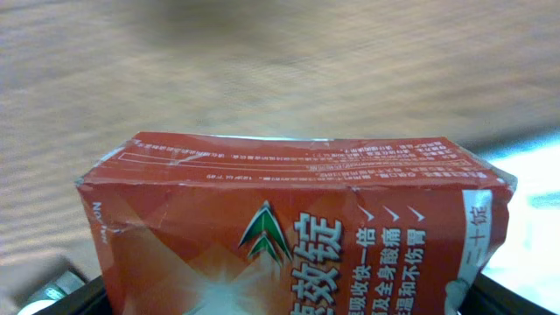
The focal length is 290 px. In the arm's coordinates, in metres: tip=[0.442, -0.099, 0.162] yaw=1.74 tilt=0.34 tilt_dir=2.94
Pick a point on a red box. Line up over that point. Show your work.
Red box: pixel (251, 227)
Spot straight below the gripper: (257, 168)
Error right in the picture ≈ -0.010 m
Error up in the picture ≈ 0.026 m (measured in the arm's xy plane; from this camera angle, the point appears below the landing spot)
Picture right, in the arm's axes = (cos(yaw), sin(yaw)) = (cos(1.74), sin(1.74)) = (-0.168, 0.986)
Picture up, in the arm's axes = (-sin(yaw), cos(yaw)) = (-0.986, -0.168)
Move = error right × picture right + error up × picture up = -0.010 × (-0.168, 0.986) + 0.026 × (-0.986, -0.168) = (-0.024, -0.014) m
Goal = tip + move = (0.442, -0.099) + (-0.024, -0.014) = (0.418, -0.113) m
Distance to move = √((-0.024)² + (-0.014)²) = 0.028 m
Lined up already (within 0.02 m)? 0.028 ≥ 0.02, so no
